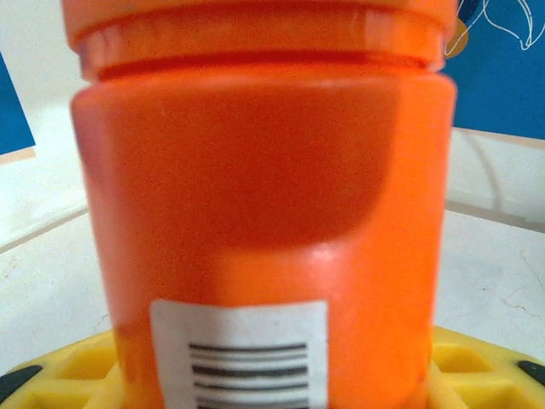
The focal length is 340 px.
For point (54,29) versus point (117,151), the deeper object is point (54,29).
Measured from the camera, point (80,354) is 68 mm away.
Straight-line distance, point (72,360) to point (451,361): 77 mm.
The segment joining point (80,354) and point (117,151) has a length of 47 mm.
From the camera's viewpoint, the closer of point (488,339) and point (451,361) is point (451,361).
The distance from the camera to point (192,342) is 49 mm.
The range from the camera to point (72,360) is 66 mm.
